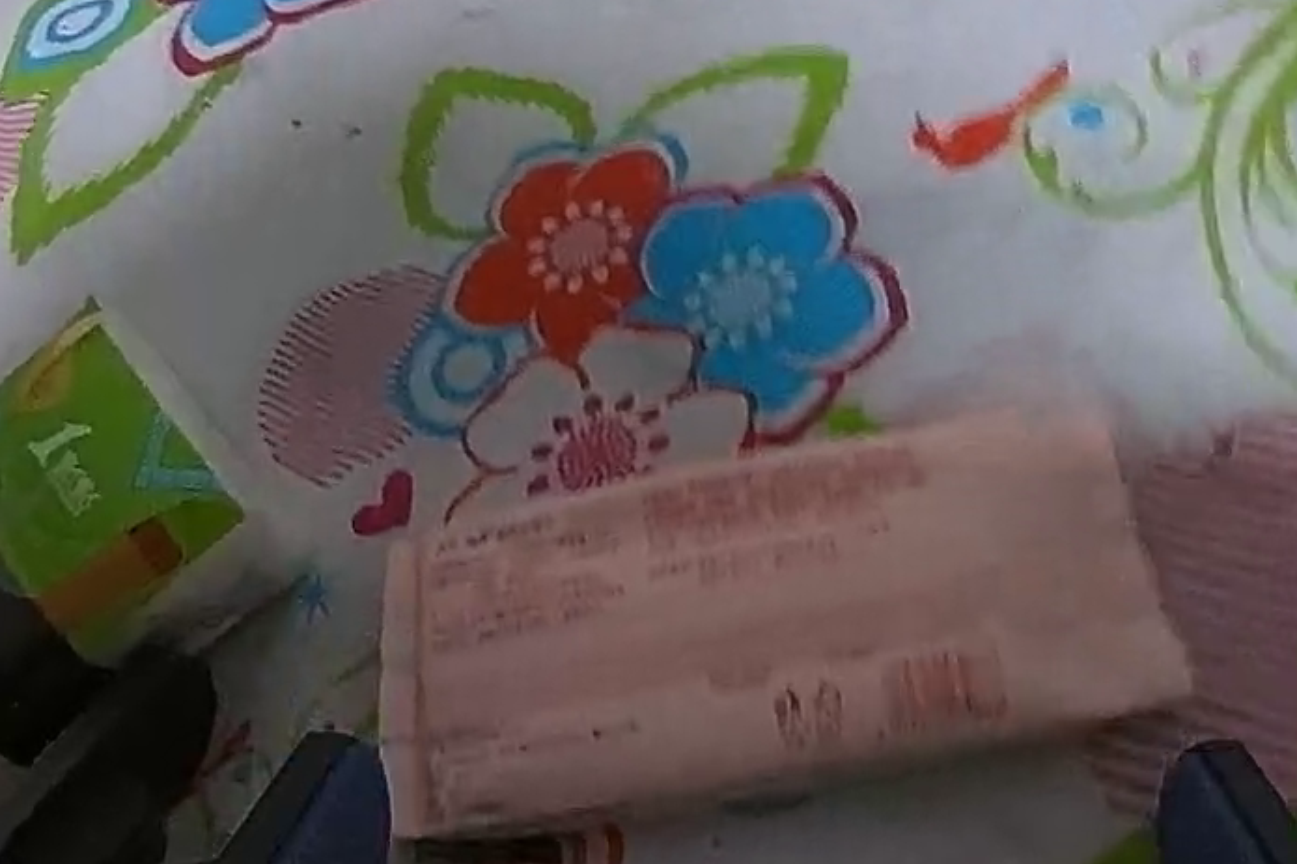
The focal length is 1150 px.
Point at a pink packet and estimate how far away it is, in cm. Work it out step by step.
Location: (782, 627)
Opposite edges: (383, 697), (1145, 548)
Size in pixels = √((1145 - 383)² + (697 - 548)²) = 776 px
Actual size ≈ 9.3 cm
Depth = focal length · actual size / size in pixels = 1150 · 9.3 / 776 = 13.8 cm
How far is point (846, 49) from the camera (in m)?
0.186
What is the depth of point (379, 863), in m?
0.106
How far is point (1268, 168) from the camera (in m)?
0.161
